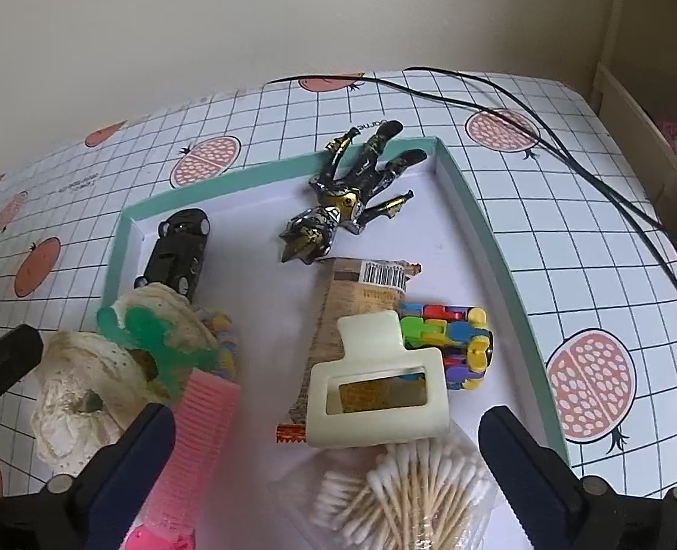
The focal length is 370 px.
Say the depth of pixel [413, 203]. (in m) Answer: Around 0.235 m.
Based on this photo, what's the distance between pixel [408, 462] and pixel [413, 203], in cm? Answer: I get 16.1 cm.
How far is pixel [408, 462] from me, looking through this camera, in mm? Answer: Roughly 131 mm from the viewpoint.
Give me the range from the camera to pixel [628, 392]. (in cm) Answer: 15.3 cm.
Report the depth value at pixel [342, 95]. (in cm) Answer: 32.2 cm, roughly.
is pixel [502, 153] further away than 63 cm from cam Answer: No
